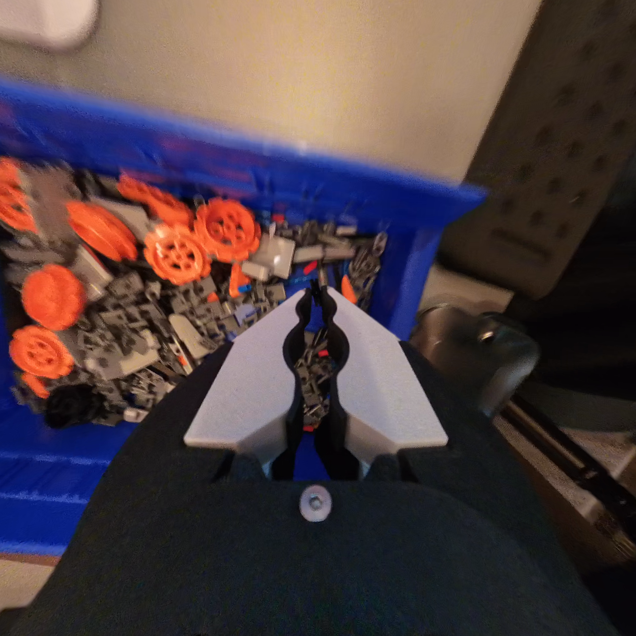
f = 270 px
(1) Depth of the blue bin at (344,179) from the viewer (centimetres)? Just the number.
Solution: 10.6
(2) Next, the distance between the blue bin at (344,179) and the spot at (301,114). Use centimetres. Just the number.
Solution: 11.0
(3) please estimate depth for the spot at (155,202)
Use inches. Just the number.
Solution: 6.5
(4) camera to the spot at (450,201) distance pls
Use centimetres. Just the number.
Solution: 10.9
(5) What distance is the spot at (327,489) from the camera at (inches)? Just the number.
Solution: 2.0
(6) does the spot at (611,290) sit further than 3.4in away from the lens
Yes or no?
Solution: Yes.
